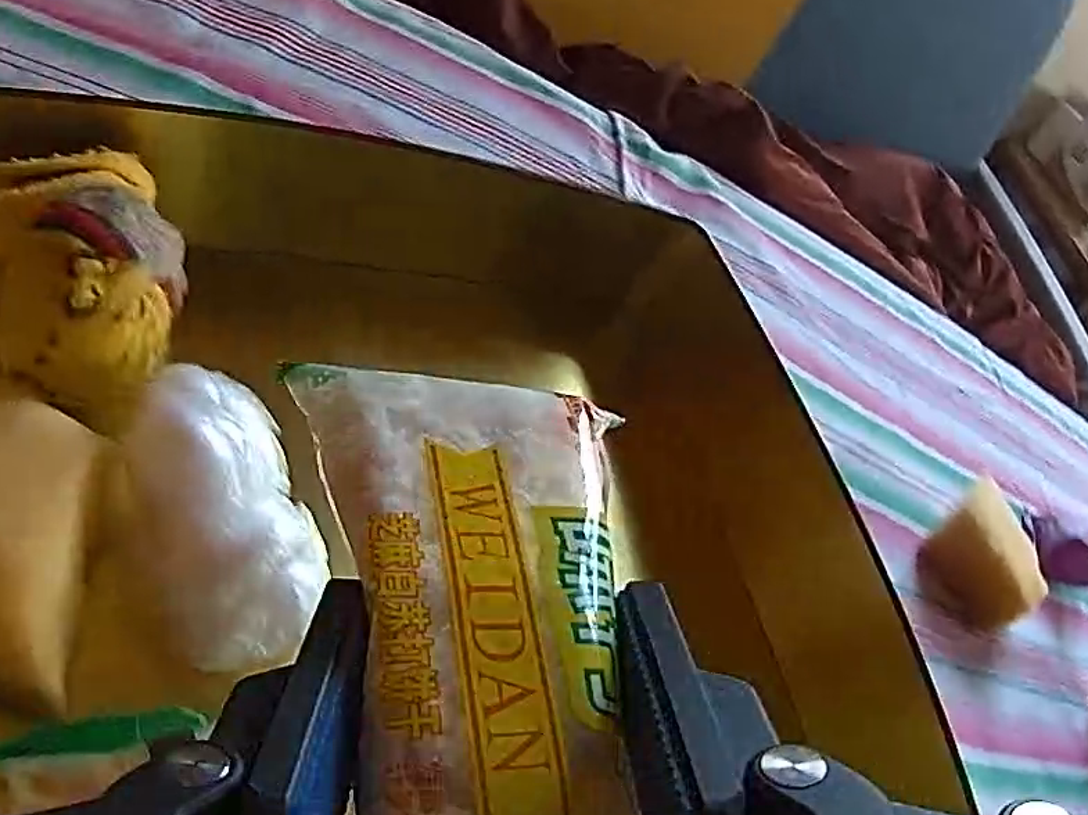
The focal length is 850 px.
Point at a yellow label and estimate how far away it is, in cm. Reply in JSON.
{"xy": [513, 731], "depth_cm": 9.6}
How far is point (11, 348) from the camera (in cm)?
17.3
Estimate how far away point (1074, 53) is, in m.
1.186
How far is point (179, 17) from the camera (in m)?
0.331
